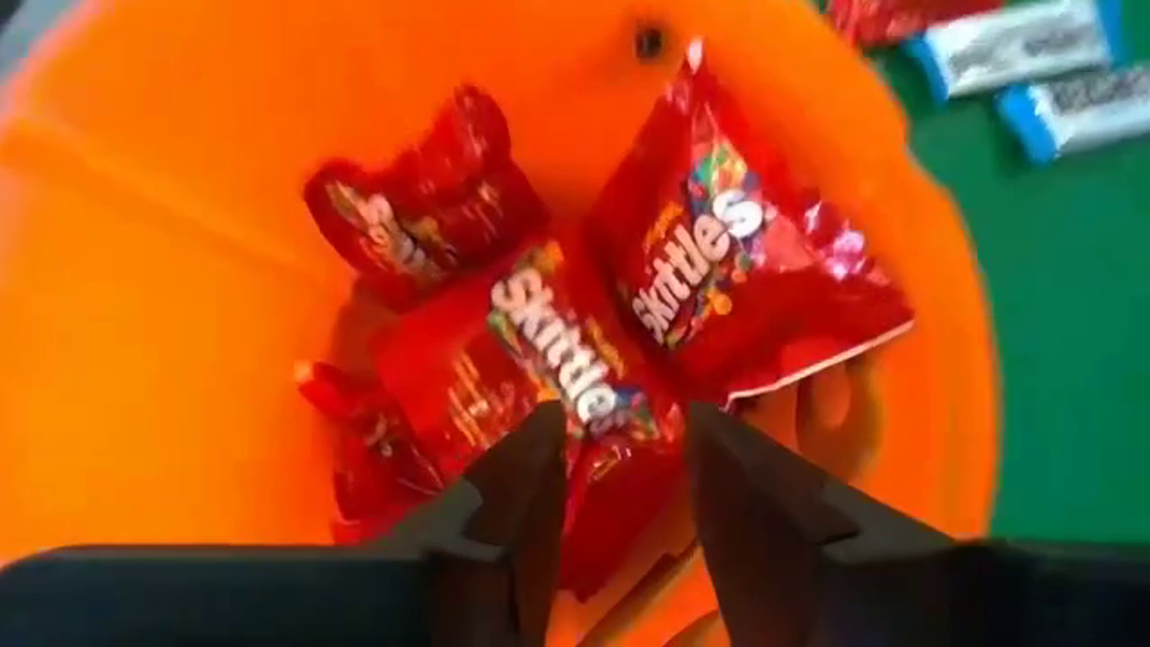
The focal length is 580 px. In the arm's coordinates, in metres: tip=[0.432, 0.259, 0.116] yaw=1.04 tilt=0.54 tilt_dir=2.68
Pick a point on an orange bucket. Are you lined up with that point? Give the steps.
Orange bucket: pixel (185, 99)
Where the gripper would land: (624, 433)
Error right in the image ≈ -0.091 m
Error up in the image ≈ 0.067 m
Image right, in the arm's axes = (cos(yaw), sin(yaw)) = (cos(1.04), sin(1.04)) = (0.506, 0.862)
Image up, in the arm's axes = (-sin(yaw), cos(yaw)) = (-0.862, 0.506)
Move = error right * image right + error up * image up = -0.091 * (0.506, 0.862) + 0.067 * (-0.862, 0.506) = (-0.104, -0.045) m
New position = tip + move = (0.432, 0.259) + (-0.104, -0.045) = (0.328, 0.214) m
Distance to move = sqrt((-0.104)^2 + (-0.045)^2) = 0.113 m
Lined up (within 0.02 m)? 0.113 >= 0.02, so no
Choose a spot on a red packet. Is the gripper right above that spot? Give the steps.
Red packet: pixel (760, 297)
Where the gripper would land: (624, 433)
Error right in the image ≈ 0.030 m
Error up in the image ≈ 0.029 m
Image right, in the arm's axes = (cos(yaw), sin(yaw)) = (cos(1.04), sin(1.04)) = (0.506, 0.862)
Image up, in the arm's axes = (-sin(yaw), cos(yaw)) = (-0.862, 0.506)
Move = error right * image right + error up * image up = 0.030 * (0.506, 0.862) + 0.029 * (-0.862, 0.506) = (-0.010, 0.041) m
New position = tip + move = (0.432, 0.259) + (-0.010, 0.041) = (0.422, 0.300) m
Distance to move = sqrt((-0.010)^2 + 0.041^2) = 0.042 m
Lined up (within 0.02 m)? 0.042 >= 0.02, so no
